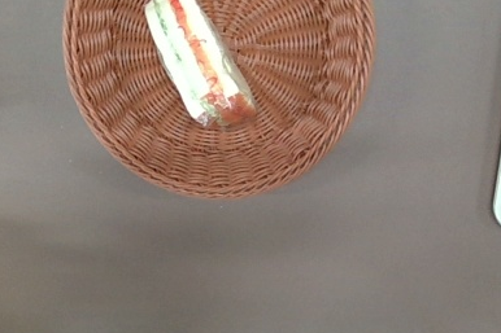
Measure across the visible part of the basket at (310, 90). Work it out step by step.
Actual span ≈ 29.0 cm
Edge pixels: (64, 45), (373, 45)
Span in pixels = 373 - 64 = 309 px
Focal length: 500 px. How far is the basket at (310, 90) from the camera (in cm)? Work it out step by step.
Depth = focal length × actual span / span in pixels = 500 × 29.0 / 309 = 46.9 cm
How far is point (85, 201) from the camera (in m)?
0.583
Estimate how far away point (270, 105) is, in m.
0.530
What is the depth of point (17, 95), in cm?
54.4
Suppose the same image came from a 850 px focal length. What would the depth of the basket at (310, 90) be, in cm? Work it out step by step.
Depth = focal length × actual span / span in pixels = 850 × 29.0 / 309 = 79.8 cm
